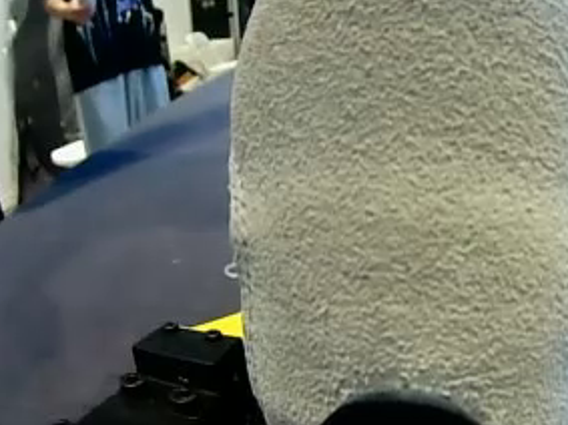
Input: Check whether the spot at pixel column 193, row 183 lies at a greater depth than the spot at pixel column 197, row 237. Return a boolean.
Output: True
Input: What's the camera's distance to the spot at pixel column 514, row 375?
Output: 1.9 inches
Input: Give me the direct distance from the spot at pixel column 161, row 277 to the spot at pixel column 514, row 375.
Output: 7.5 inches
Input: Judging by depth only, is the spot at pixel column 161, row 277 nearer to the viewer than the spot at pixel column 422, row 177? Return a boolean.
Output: False
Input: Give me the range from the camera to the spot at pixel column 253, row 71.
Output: 2.6 inches
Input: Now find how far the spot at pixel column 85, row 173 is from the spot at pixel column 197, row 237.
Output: 8.5 inches
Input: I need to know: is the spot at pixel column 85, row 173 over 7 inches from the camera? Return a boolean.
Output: True
